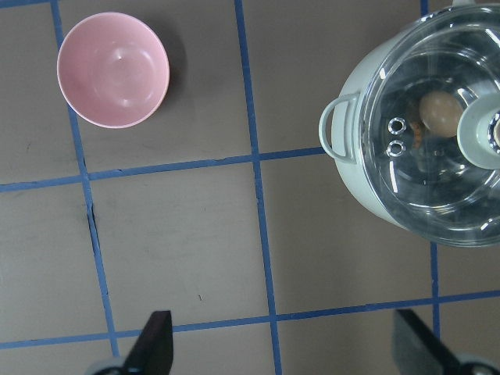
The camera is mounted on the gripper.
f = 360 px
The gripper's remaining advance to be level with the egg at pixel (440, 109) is 0.265 meters.
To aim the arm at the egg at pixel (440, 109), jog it 0.202 meters to the right and 0.121 meters up.
